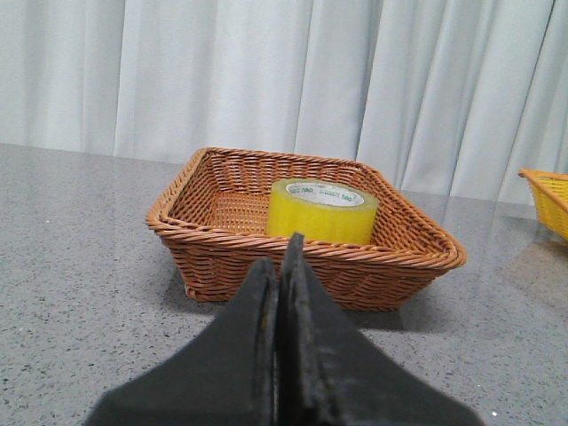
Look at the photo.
**please estimate depth for the point at [327, 385]**
Its depth is about 0.063 m.

**how far is it the point at [86, 111] to the point at [444, 30]**
I'd say 0.624 m.

**Estimate the distance between the camera and the point at [37, 239].**
The depth is 0.412 m.

**Distance of the point at [140, 341] relative to the point at [327, 385]?**
~0.251 m

**Estimate the true distance between the point at [37, 239] and the point at [441, 145].**
Somewhere around 0.670 m.

